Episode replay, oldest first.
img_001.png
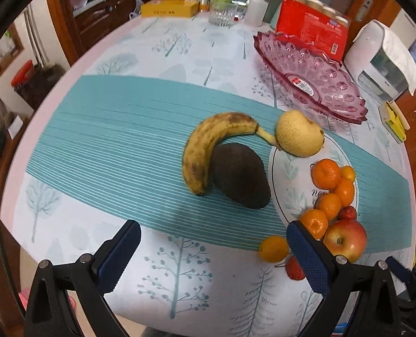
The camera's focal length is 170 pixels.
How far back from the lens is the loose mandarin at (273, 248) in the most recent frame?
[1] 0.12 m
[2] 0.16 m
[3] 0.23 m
[2] 0.16 m
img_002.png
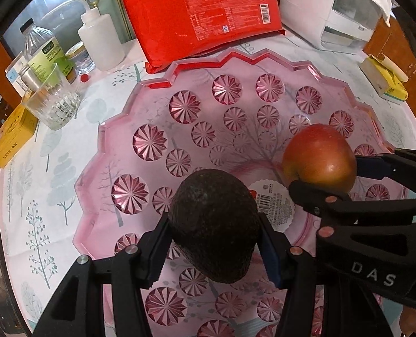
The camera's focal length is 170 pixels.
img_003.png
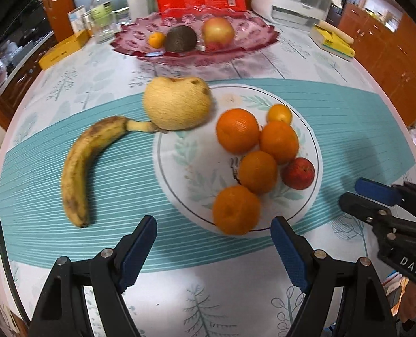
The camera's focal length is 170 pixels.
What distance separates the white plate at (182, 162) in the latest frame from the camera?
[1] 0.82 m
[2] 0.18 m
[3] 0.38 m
[2] 0.18 m
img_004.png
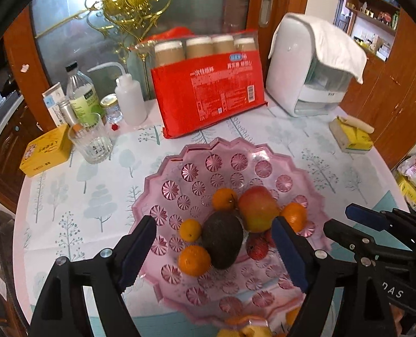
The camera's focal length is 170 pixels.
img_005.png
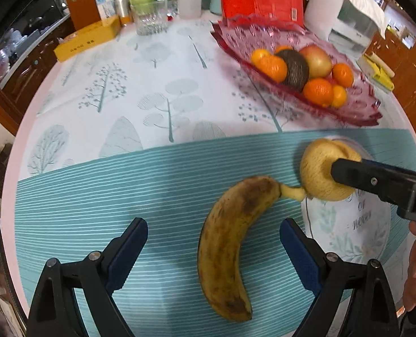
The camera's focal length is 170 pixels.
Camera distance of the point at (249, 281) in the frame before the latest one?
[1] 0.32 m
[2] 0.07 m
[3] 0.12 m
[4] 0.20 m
[4] 0.20 m
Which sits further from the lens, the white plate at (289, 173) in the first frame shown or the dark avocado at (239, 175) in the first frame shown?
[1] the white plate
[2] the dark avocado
[1] the white plate
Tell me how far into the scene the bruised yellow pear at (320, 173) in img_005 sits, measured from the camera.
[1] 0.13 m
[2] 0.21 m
[1] 0.13 m
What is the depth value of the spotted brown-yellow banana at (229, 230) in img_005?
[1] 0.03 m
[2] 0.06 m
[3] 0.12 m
[3] 0.12 m
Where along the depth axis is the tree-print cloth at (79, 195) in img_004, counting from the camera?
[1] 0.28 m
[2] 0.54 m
[1] 0.28 m
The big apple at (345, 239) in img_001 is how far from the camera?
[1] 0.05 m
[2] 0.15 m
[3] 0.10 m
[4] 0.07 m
[2] 0.15 m
